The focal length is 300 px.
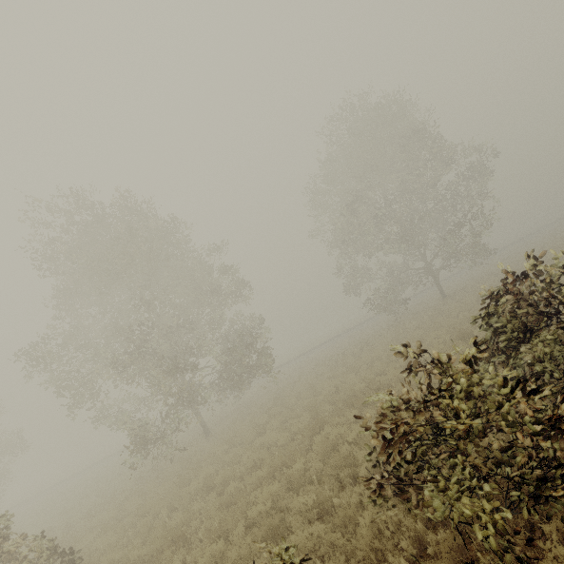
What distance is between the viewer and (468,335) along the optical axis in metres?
12.8

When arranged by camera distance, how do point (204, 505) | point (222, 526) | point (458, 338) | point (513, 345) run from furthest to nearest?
point (458, 338), point (204, 505), point (222, 526), point (513, 345)

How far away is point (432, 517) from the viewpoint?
15.7ft

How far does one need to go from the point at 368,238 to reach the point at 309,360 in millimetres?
14307

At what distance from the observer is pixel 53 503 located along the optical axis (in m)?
23.9

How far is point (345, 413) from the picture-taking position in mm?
11248

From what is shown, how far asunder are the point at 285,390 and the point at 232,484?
12.5 meters

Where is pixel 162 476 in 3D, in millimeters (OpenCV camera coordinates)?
(-6187, 10058, 15489)

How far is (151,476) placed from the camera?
1705cm

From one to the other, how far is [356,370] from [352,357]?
186 inches

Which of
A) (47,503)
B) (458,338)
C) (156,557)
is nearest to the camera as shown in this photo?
(156,557)

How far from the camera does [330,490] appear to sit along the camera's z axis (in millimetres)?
7150

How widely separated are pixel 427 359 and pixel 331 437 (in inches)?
227

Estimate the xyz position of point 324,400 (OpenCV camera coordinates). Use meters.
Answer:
(1.96, 5.46, 13.81)

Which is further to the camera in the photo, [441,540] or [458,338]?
[458,338]

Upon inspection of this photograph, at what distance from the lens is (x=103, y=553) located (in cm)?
1017

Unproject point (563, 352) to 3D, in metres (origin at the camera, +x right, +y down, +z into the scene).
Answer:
(4.37, 1.10, 4.72)

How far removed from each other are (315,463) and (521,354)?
19.4ft

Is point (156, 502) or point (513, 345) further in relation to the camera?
point (156, 502)

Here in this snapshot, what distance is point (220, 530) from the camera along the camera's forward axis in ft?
23.8

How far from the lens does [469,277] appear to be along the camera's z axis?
112 feet

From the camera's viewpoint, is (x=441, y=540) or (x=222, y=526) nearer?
(x=441, y=540)

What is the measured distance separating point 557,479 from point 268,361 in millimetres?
17047
